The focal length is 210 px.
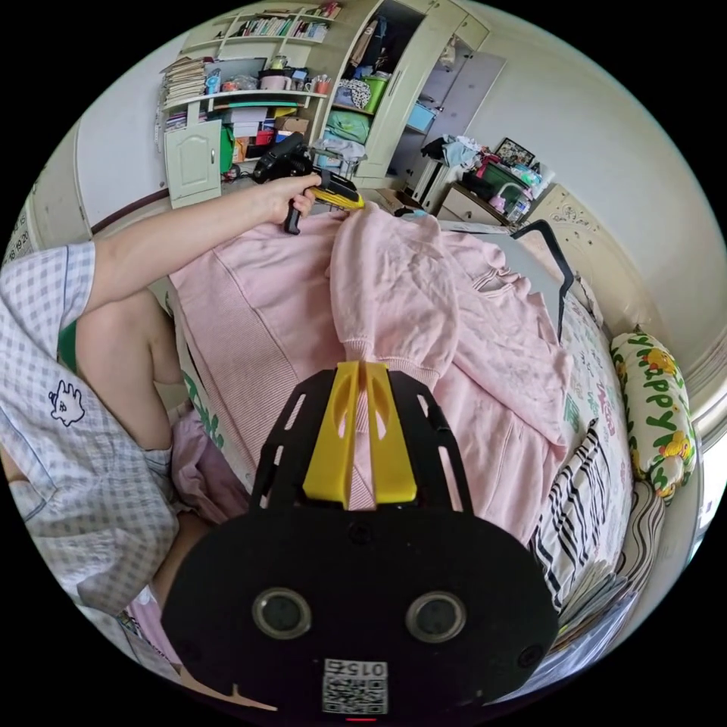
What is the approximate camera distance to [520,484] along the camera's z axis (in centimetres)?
23.4

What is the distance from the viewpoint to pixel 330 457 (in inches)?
2.69

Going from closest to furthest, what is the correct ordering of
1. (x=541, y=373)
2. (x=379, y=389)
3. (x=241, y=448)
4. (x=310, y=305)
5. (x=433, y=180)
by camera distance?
(x=379, y=389) → (x=241, y=448) → (x=310, y=305) → (x=541, y=373) → (x=433, y=180)

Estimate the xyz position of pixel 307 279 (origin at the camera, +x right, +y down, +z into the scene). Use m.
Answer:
(-0.077, -0.121, 0.280)

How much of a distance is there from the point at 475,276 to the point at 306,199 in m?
0.428

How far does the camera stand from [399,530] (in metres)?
0.043

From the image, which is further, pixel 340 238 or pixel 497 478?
pixel 340 238

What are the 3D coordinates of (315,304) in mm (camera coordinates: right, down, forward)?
(-60, -78, 264)

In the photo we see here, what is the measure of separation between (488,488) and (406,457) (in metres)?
0.219

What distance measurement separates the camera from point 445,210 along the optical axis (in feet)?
5.145

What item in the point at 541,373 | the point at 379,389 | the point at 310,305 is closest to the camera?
the point at 379,389

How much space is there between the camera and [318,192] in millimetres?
300

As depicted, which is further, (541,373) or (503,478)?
(541,373)

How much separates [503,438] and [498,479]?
0.065 meters

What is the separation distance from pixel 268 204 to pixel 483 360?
41.2 centimetres

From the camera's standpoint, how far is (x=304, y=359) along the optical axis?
22.8 centimetres

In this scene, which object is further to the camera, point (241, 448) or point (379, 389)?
point (241, 448)

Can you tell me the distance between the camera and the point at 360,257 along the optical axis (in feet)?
0.865

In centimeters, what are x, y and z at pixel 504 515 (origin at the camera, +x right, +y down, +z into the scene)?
(19.3, 20.2, 20.5)

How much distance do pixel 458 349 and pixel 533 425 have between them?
0.193 meters

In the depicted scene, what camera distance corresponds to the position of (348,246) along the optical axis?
28.0cm

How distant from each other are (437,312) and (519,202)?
6.638 ft

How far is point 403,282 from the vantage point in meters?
0.310
